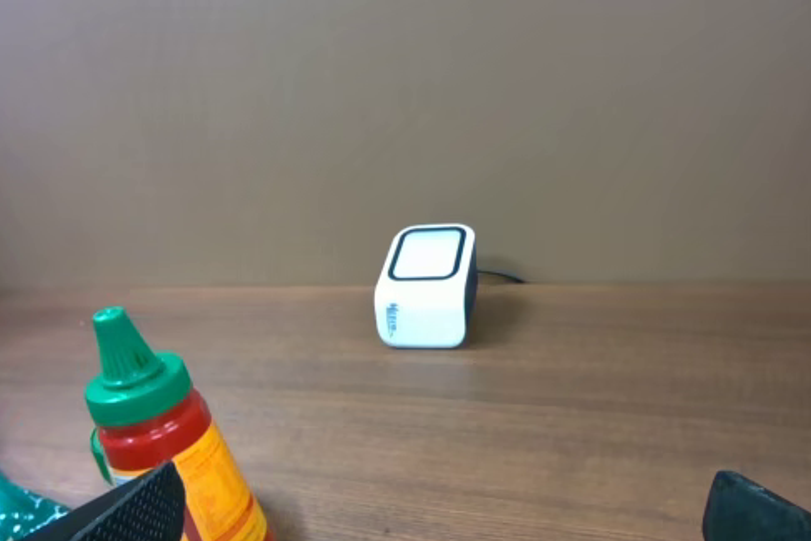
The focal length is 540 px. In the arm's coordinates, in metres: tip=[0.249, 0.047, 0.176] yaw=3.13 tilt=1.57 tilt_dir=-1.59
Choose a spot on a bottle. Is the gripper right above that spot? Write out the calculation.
Bottle: at (155, 426)
Spot straight below the gripper: below the picture
Offset right in the picture ≈ -0.125 m
Offset up in the picture ≈ 0.106 m
Picture right, in the arm's axes = (cos(yaw), sin(yaw)) = (cos(3.13), sin(3.13)) = (-1.000, 0.012)
Picture up, in the arm's axes = (-sin(yaw), cos(yaw)) = (-0.012, -1.000)
Move = offset right × picture right + offset up × picture up = -0.125 × (-1.000, 0.012) + 0.106 × (-0.012, -1.000) = (0.124, -0.107) m
New position = tip + move = (0.249, 0.047) + (0.124, -0.107) = (0.373, -0.060) m
Distance to move = √(0.124² + (-0.107)²) = 0.164 m
Lined up (within 0.02 m)? 0.164 ≥ 0.02, so no
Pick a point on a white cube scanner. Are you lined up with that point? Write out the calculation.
White cube scanner: at (425, 288)
Spot straight below the gripper: below the picture
Offset right in the picture ≈ -0.035 m
Offset up in the picture ≈ 0.396 m
Picture right, in the arm's axes = (cos(yaw), sin(yaw)) = (cos(3.13), sin(3.13)) = (-1.000, 0.012)
Picture up, in the arm's axes = (-sin(yaw), cos(yaw)) = (-0.012, -1.000)
Move = offset right × picture right + offset up × picture up = -0.035 × (-1.000, 0.012) + 0.396 × (-0.012, -1.000) = (0.030, -0.396) m
New position = tip + move = (0.249, 0.047) + (0.030, -0.396) = (0.279, -0.349) m
Distance to move = √(0.030² + (-0.396)²) = 0.397 m
Lined up (within 0.02 m)? 0.397 ≥ 0.02, so no
